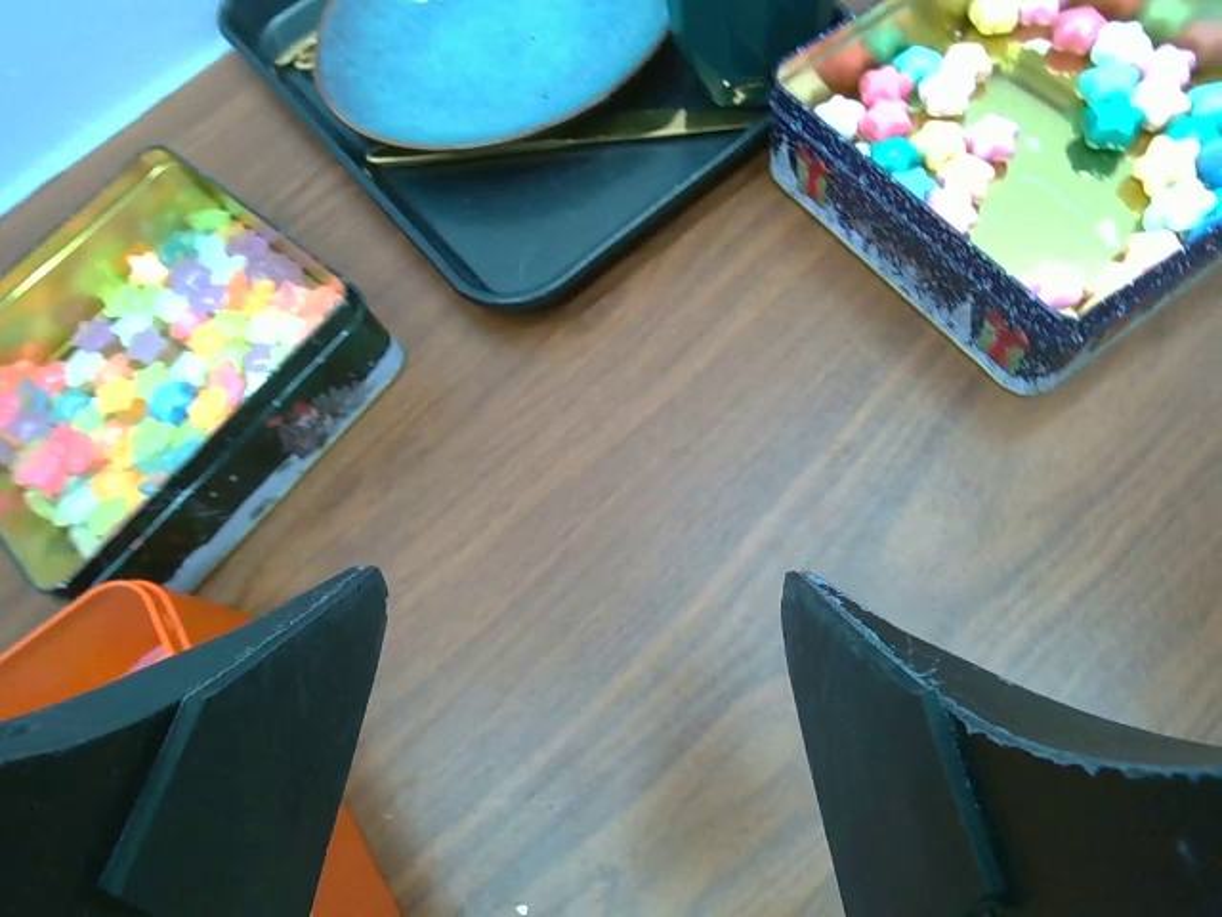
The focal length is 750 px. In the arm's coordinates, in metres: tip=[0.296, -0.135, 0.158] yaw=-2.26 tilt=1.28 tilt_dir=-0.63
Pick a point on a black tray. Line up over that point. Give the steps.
Black tray: pixel (520, 230)
Spot straight below the gripper: (679, 690)
Gap right in the picture ≈ -0.071 m
Gap up in the picture ≈ 0.226 m
Picture right, in the arm's axes = (cos(yaw), sin(yaw)) = (cos(-2.26), sin(-2.26)) = (-0.636, -0.772)
Picture up, in the arm's axes = (-sin(yaw), cos(yaw)) = (0.772, -0.636)
Move = gap right · picture right + gap up · picture up = -0.071 · (-0.636, -0.772) + 0.226 · (0.772, -0.636) = (0.220, -0.089) m
Goal = tip + move = (0.296, -0.135) + (0.220, -0.089) = (0.516, -0.224) m
Length of the move = √(0.220² + (-0.089)²) = 0.237 m
Lined up before moving (within 0.02 m)? 0.237 ≥ 0.02, so no
